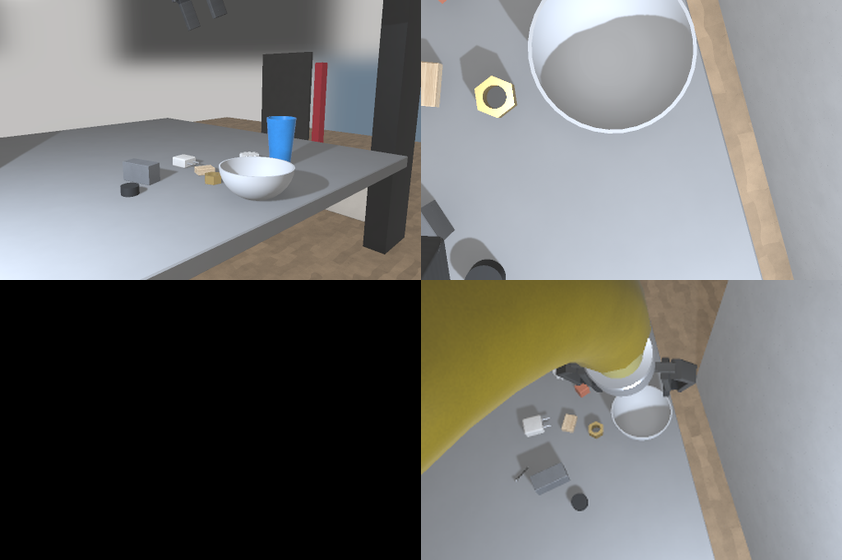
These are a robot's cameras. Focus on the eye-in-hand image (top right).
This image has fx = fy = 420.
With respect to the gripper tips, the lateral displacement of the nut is 11cm left.
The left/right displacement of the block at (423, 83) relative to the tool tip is 17cm left.
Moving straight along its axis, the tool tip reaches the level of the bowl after 31cm.
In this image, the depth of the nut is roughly 36cm.
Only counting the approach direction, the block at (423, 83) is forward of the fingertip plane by 27cm.
